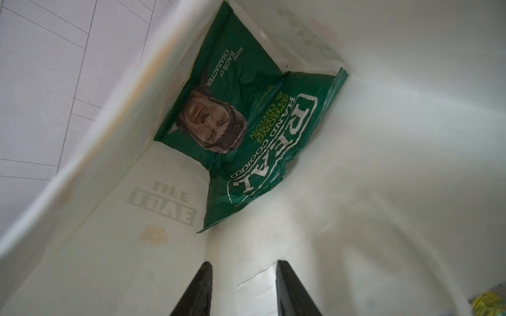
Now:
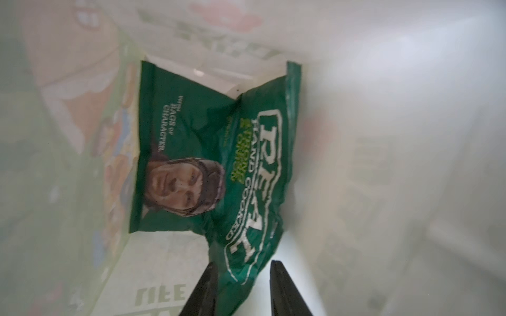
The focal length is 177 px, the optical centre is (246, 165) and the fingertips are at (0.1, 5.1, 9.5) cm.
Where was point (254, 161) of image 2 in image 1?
[278, 129]
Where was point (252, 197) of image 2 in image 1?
[265, 154]
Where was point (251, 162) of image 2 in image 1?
[274, 129]
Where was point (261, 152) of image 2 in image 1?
[287, 124]
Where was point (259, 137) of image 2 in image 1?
[290, 112]
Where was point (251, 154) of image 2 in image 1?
[276, 123]
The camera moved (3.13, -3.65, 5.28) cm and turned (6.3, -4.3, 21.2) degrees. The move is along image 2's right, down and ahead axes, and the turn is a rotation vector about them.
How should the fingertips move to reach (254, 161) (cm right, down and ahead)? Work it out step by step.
Match in image 1: (278, 129)
Lens distortion: small
Without the rotation = (278, 129) rotated by (-6.3, 4.3, -21.2) degrees = (279, 137)
Parallax in x = 279 - 254 = 25 px
Pixels from centre = 279 - 246 = 33 px
Depth = (focal length · move right - pixels from centre · move ahead) / parallax = (177 · 3.13 - 33 · 5.28) / 25 = (554.01 - 174.24) / 25 = 379.77 / 25 = 15.2 cm
Right of the camera = (x - centre x) · depth / focal length = (254 - 246) · 15.2 / 177 = 0.7 cm
Down from the camera = (y - centre y) · depth / focal length = (161 - 165) · 15.2 / 177 = -0.3 cm
From the fingertips = (right, down, depth) - fingertips = (0.7, -0.3, 15.2) - (0.1, 5.1, 9.5) = (0.6, -5.4, 5.7) cm
Would the fingertips close on that exact spot? no
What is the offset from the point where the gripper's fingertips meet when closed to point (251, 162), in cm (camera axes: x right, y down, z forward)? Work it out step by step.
Match in image 1: (274, 129)
Lens distortion: small, but non-square pixels can throw off triangulation
Depth by eye ≈ 16.1 cm
Right of the camera = (x - centre x) · depth / focal length = (251 - 246) · 16.1 / 177 = 0.5 cm
Down from the camera = (y - centre y) · depth / focal length = (162 - 165) · 16.1 / 177 = -0.3 cm
From the fingertips = (right, down, depth) - fingertips = (0.5, -0.3, 16.1) - (0.1, 5.1, 9.5) = (0.4, -5.4, 6.6) cm
Would the fingertips close on that exact spot? no
